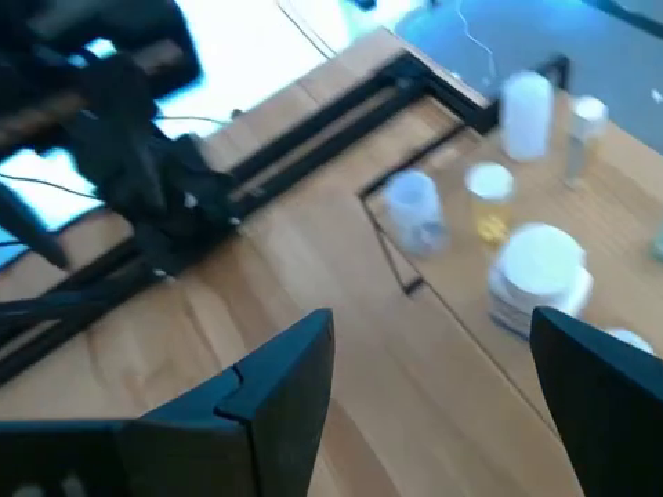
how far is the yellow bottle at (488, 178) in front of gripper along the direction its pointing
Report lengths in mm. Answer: 179 millimetres or so.
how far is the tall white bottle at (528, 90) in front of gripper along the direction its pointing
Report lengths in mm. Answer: 232 millimetres or so.
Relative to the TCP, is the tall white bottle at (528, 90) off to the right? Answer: yep
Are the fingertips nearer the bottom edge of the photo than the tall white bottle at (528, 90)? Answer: Yep.
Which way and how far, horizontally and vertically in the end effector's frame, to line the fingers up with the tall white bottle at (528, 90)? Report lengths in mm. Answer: It's 79 millimetres to the right and 50 millimetres up in the gripper's frame.
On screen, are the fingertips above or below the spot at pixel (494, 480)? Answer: The fingertips appear above the spot at pixel (494, 480) in the image.
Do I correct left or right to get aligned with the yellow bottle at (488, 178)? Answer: Looks like right.
